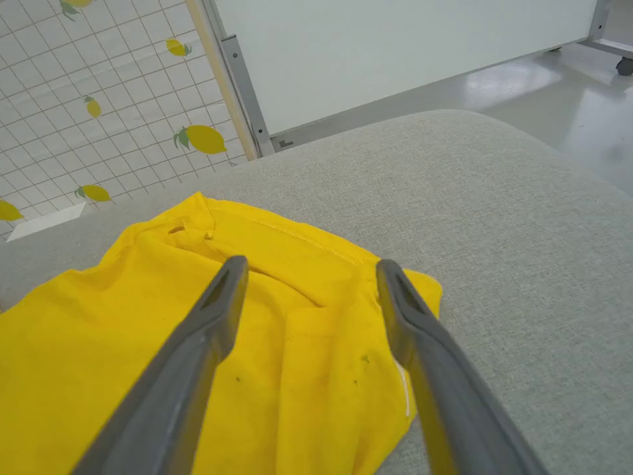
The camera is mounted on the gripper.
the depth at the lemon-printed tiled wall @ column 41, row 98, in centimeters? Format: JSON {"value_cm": 66.2}
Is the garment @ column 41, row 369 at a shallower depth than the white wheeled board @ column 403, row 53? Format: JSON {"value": true}
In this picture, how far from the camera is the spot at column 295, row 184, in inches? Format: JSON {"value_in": 12.4}
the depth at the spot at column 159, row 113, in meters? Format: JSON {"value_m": 0.744}
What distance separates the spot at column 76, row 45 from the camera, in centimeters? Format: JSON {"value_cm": 61.9}
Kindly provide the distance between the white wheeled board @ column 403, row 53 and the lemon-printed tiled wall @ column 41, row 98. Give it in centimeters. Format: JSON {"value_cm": 95.5}
